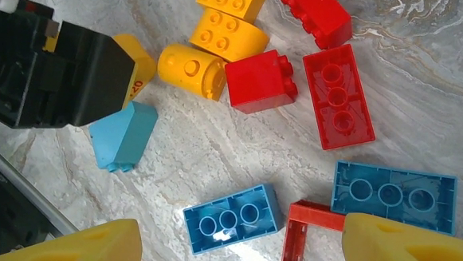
(1) After going 4.9 centimeters forward, am I still short of the studded blue brick located at (414, 198)? Return a boolean.
Solution: True
(2) In the photo, does the studded blue brick located at (414, 198) appear to the left of the hand? Return a boolean.
Solution: False
